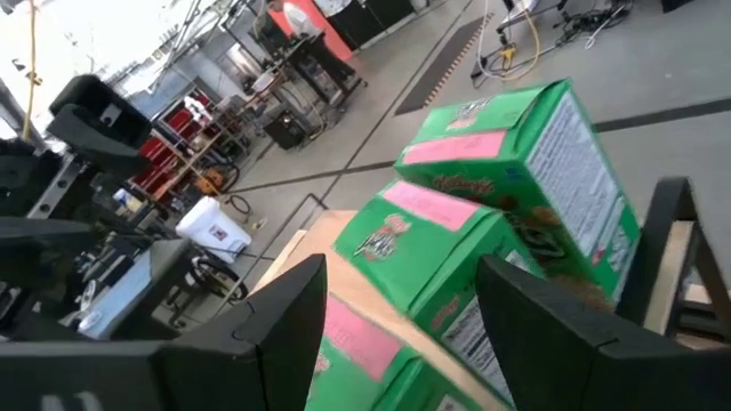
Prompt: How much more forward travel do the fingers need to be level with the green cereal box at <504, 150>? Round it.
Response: Something like 3cm.

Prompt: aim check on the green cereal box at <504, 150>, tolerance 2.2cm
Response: Nope.

